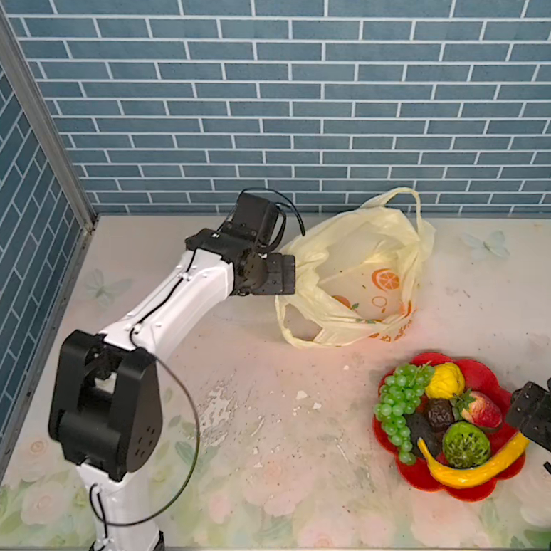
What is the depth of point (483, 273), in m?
1.170
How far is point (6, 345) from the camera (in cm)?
95.8
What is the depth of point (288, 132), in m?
1.084
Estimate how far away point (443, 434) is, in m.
0.851
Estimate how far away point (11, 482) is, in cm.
84.9
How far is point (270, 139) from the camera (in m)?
1.107
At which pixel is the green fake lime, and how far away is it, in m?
(466, 444), 0.821 m
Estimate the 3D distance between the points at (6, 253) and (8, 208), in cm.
8.6
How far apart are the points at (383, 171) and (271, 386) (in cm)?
53.3
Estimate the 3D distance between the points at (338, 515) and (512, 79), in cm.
83.4
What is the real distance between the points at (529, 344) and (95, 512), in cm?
80.5
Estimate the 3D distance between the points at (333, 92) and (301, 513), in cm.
75.4
